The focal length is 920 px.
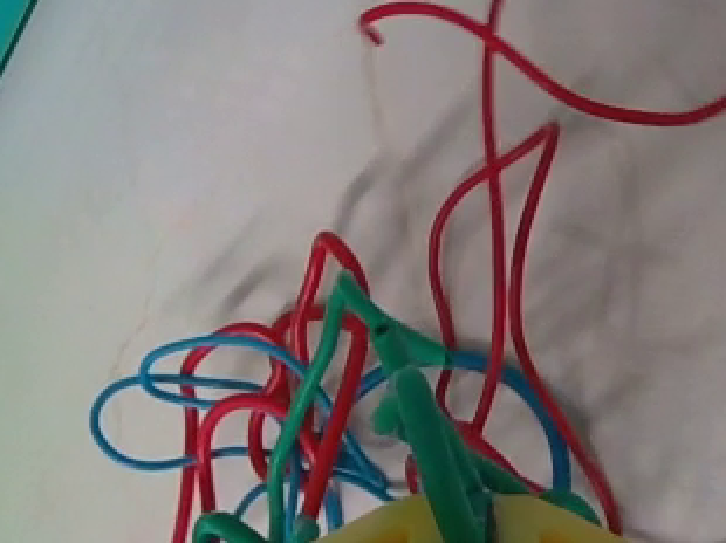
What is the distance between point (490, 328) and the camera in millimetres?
160

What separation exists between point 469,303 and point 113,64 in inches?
4.32

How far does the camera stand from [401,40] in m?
0.162

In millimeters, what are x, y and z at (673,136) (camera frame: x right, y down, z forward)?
(46, -20, 132)

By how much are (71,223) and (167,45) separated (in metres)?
0.061

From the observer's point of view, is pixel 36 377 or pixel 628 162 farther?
pixel 36 377

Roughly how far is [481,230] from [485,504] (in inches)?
3.07

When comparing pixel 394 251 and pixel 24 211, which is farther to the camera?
pixel 24 211

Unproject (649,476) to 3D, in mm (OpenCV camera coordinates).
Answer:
(46, 33, 145)

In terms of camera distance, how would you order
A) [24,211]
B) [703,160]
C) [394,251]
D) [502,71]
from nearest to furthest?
1. [703,160]
2. [502,71]
3. [394,251]
4. [24,211]

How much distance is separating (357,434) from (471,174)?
0.061 metres

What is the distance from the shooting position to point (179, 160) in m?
0.209

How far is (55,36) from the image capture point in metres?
0.233

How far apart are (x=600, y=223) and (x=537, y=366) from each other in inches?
1.10

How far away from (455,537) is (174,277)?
148mm

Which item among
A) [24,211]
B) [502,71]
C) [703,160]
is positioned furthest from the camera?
[24,211]

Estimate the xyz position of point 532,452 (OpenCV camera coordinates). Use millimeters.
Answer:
(30, 31, 159)

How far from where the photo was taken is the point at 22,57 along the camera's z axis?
244 millimetres

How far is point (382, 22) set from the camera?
0.164 meters

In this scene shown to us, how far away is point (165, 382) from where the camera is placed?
0.733ft

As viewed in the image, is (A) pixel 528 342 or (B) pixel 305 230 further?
(B) pixel 305 230

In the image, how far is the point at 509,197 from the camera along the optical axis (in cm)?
15.3

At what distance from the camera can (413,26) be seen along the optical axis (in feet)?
0.525
